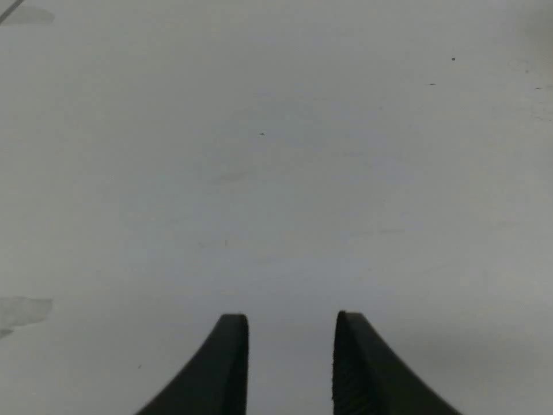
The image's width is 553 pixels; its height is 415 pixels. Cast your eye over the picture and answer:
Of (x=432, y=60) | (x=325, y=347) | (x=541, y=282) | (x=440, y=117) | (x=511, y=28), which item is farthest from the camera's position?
(x=511, y=28)

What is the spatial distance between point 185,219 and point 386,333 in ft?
0.439

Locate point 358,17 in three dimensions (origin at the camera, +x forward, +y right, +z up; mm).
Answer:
(504, 78, 183)

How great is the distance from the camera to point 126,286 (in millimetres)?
274

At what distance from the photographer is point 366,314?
0.846 feet

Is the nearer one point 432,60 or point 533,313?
point 533,313

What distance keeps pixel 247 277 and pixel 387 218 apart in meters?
0.092

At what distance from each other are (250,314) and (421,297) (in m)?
0.087

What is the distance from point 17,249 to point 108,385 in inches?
4.33

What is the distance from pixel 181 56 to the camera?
45.9 centimetres

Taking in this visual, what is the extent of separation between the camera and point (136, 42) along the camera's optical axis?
479mm

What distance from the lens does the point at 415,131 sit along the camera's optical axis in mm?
369

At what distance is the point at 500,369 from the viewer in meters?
0.236

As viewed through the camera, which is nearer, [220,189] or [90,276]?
[90,276]

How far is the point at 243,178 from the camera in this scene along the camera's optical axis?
336mm

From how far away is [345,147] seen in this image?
14.09 inches

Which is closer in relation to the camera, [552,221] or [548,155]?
[552,221]

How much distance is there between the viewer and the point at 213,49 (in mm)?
466

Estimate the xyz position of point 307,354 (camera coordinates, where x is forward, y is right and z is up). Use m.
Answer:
(0.243, 0.015, -0.069)

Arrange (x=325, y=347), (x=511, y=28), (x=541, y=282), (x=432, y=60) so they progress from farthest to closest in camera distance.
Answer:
(x=511, y=28)
(x=432, y=60)
(x=541, y=282)
(x=325, y=347)

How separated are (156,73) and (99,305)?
0.237 meters

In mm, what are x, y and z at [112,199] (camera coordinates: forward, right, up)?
(325, -103, 5)

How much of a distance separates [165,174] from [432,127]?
0.189m
